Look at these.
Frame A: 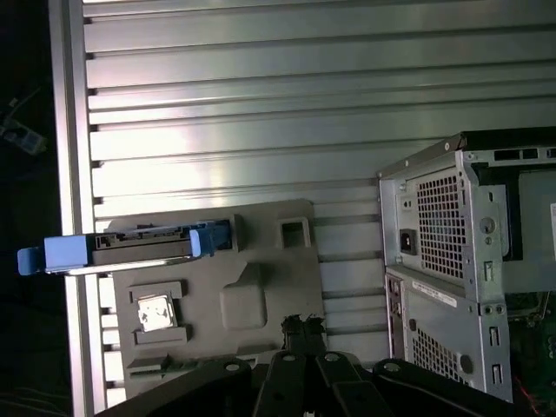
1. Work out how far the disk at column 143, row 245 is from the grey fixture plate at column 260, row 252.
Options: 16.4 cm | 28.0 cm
16.4 cm
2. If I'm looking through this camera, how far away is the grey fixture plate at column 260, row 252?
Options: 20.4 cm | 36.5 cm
36.5 cm
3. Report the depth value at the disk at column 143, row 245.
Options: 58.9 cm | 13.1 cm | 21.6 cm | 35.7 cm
21.6 cm
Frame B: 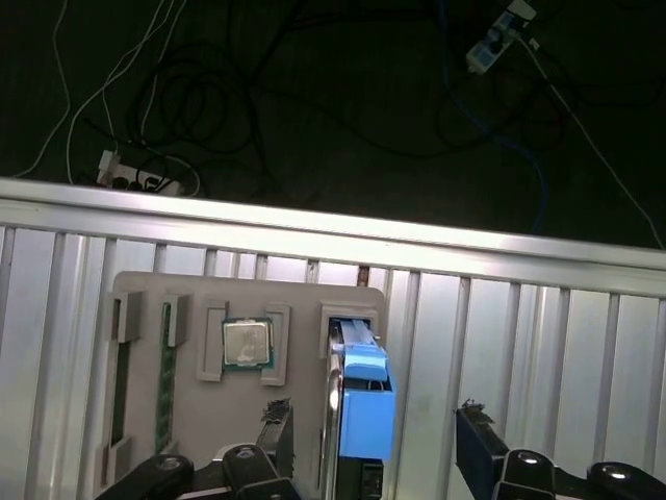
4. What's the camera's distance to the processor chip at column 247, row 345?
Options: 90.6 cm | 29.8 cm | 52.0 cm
29.8 cm
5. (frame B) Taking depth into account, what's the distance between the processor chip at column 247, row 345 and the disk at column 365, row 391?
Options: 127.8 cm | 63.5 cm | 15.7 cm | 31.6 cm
15.7 cm
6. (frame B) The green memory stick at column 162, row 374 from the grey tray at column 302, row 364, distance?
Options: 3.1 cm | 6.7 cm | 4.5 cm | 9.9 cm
9.9 cm
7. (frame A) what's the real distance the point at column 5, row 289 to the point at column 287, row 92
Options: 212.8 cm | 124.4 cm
124.4 cm
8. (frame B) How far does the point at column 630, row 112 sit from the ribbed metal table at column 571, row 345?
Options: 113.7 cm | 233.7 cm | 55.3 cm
113.7 cm
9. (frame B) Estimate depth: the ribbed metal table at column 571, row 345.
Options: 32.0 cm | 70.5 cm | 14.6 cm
32.0 cm
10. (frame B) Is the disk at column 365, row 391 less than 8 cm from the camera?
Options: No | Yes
No
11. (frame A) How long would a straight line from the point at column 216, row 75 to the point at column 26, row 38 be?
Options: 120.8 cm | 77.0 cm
120.8 cm
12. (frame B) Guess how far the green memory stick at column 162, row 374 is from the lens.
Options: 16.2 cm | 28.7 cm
28.7 cm
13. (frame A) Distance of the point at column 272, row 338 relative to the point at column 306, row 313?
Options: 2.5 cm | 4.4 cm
4.4 cm
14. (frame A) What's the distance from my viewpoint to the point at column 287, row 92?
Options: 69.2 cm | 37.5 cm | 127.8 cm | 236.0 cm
37.5 cm
